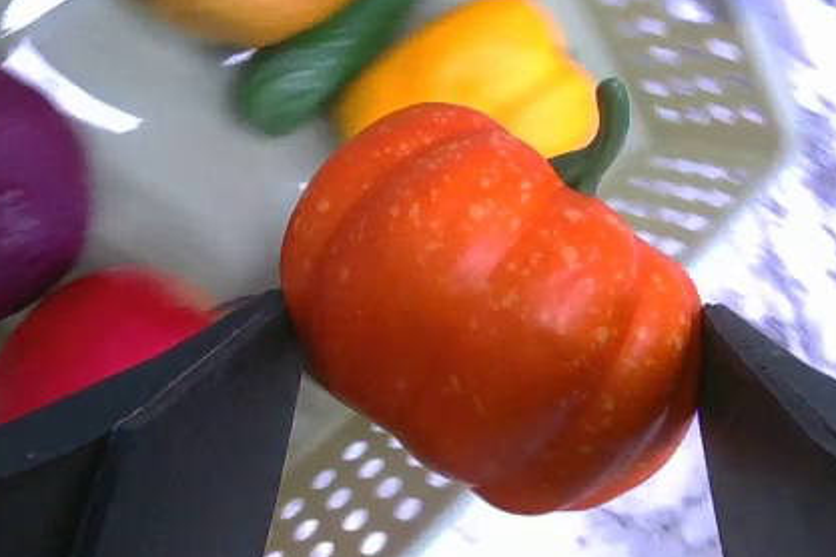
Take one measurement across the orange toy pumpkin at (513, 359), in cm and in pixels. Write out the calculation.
Actual size: about 7.1 cm
Edges: (423, 104), (567, 508)
Size in pixels = sqrt((567 - 423)^2 + (508 - 104)^2) = 429 px
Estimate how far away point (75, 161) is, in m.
0.219
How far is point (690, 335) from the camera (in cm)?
12.7
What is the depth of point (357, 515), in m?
0.264
